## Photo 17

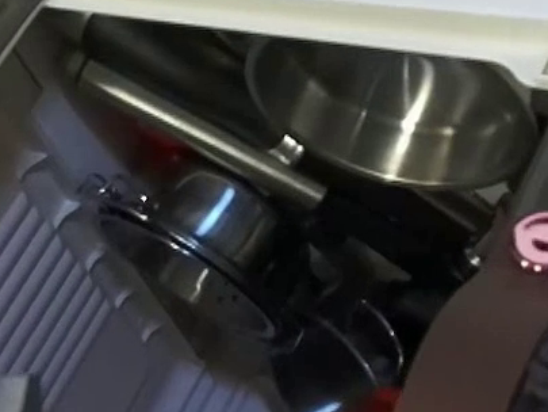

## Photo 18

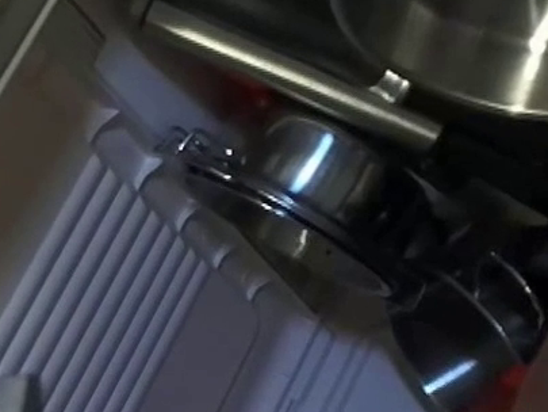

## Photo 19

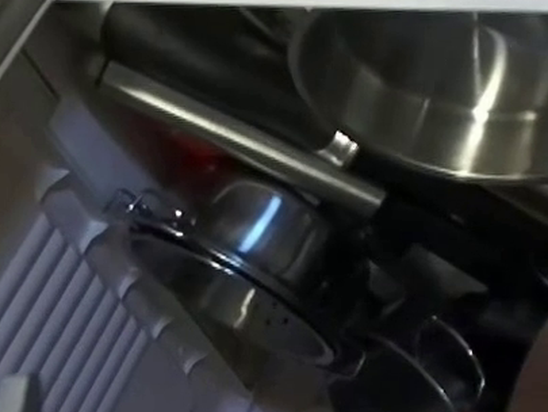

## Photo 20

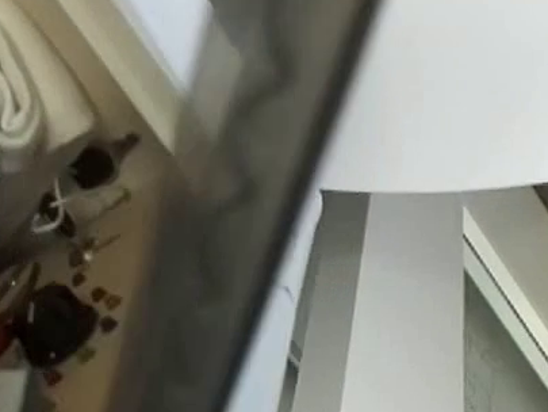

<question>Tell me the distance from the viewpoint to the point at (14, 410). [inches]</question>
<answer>The camera is 5.4 inches from the point at (14, 410).</answer>
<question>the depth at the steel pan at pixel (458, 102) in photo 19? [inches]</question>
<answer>I'd say 13.2 inches.</answer>
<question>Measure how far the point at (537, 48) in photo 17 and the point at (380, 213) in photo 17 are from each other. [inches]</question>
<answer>About 5.9 inches, straight-line.</answer>
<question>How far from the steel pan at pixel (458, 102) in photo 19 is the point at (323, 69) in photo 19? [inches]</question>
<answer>They're about 1.7 inches apart.</answer>
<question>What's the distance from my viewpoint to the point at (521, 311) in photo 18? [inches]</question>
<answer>Looks like 14.9 inches.</answer>
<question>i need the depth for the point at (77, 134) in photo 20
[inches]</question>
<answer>Close to 13.1 inches.</answer>
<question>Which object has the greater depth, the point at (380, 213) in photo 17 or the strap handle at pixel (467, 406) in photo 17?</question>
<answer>The point at (380, 213) in photo 17 is further.</answer>
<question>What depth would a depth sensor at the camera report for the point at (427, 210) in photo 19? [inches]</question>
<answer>14.4 inches.</answer>
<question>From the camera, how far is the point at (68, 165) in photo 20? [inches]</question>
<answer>13.4 inches or so.</answer>
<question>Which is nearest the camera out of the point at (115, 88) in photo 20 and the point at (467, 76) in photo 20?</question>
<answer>The point at (115, 88) in photo 20 is closer.</answer>
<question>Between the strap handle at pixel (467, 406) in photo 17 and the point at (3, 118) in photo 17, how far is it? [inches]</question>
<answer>Just about 10.8 inches.</answer>
